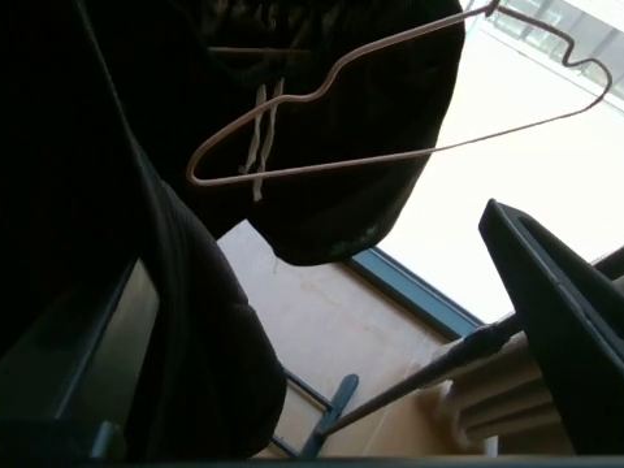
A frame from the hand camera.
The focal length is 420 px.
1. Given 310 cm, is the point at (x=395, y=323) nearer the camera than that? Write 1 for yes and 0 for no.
1
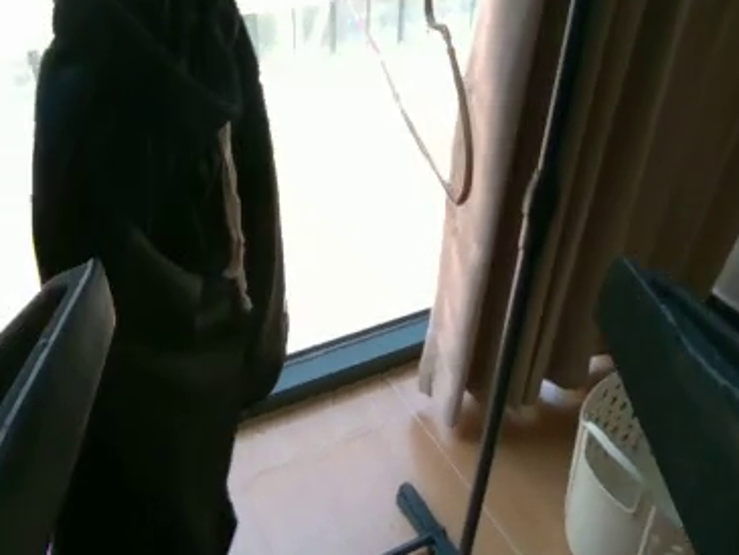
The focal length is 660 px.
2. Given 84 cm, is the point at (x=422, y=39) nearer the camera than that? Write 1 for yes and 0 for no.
0
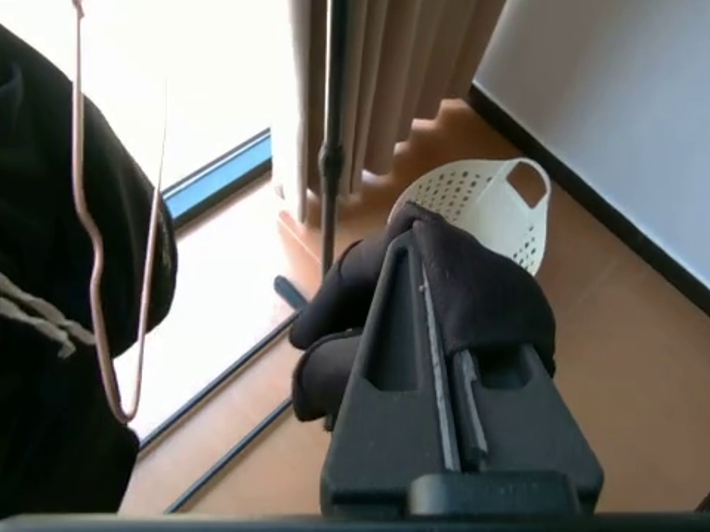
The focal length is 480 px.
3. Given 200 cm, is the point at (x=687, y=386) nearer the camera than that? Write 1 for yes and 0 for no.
1
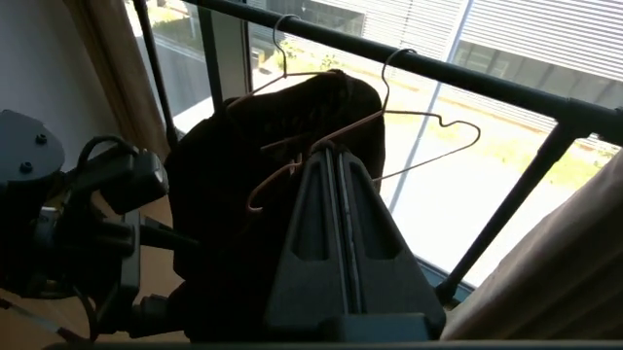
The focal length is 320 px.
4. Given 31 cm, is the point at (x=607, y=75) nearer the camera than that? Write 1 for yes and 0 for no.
0
